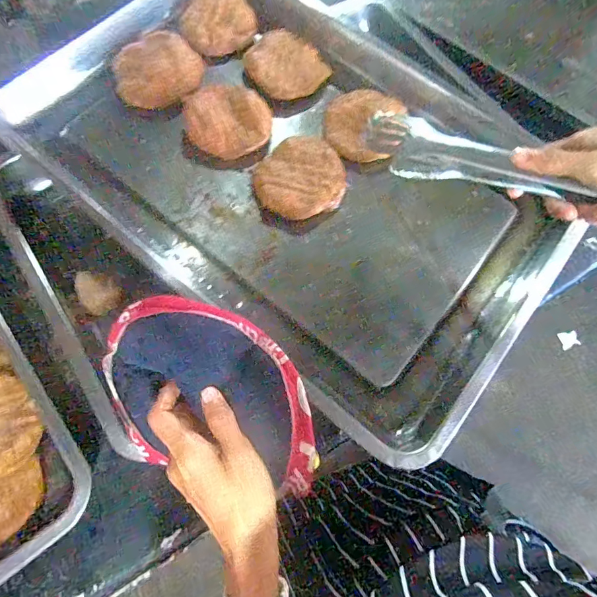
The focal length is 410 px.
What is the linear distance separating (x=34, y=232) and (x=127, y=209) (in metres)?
0.107

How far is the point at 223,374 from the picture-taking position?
339 millimetres

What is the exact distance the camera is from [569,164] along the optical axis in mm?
300

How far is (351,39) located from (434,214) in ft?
0.835

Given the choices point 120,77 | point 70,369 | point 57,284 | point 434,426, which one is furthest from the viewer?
point 120,77

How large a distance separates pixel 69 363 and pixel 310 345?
0.761 feet

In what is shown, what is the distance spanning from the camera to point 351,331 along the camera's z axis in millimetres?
415

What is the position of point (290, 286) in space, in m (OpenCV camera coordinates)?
(-0.008, -0.013, 0.431)

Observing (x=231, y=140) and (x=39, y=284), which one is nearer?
(x=39, y=284)

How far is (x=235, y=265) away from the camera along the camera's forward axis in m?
0.436

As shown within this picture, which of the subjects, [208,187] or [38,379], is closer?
[38,379]

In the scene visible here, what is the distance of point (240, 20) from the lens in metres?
0.533

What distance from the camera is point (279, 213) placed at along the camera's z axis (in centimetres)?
45.4

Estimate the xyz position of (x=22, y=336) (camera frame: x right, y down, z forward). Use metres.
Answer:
(-0.269, 0.037, 0.400)

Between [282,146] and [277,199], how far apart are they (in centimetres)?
6.8

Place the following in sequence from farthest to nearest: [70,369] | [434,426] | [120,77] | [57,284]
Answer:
1. [120,77]
2. [57,284]
3. [70,369]
4. [434,426]

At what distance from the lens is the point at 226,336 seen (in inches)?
13.86

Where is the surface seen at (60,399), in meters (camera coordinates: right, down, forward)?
(-0.222, 0.094, 0.382)

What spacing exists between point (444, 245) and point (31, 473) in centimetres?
47.6

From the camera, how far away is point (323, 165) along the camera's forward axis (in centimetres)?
47.0

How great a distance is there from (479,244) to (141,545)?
1.519 feet

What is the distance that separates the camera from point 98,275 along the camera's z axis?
46.8 centimetres

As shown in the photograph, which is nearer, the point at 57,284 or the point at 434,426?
the point at 434,426
